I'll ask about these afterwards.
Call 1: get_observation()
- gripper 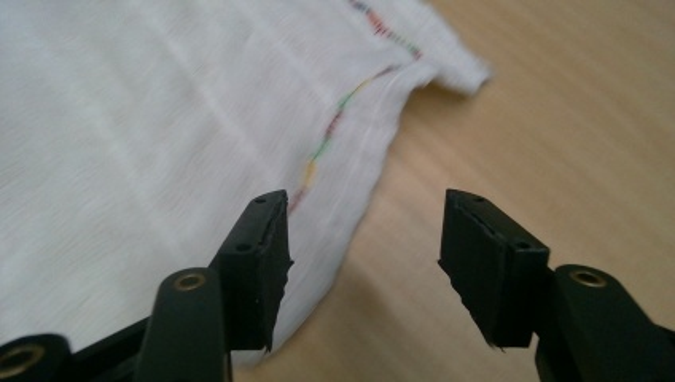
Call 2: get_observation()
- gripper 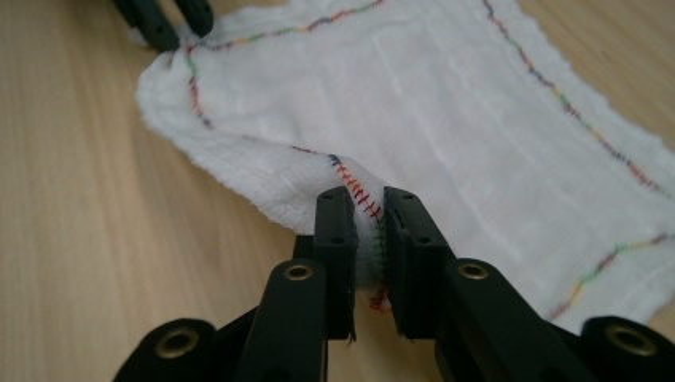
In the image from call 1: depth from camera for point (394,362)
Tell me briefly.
Maybe 13 cm.

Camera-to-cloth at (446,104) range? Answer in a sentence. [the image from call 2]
I'd estimate 21 cm.

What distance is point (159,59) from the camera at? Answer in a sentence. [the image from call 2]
The camera is 19 cm from point (159,59).

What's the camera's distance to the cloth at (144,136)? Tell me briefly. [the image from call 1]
Around 14 cm.

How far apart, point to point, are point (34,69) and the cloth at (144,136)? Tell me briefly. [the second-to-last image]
Straight line: 6 cm.

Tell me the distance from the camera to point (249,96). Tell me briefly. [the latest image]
Maybe 20 cm.

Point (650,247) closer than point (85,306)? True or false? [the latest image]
False.

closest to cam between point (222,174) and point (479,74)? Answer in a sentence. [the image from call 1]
Point (222,174) is in front.

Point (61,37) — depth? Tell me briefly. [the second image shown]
About 20 cm from the camera.

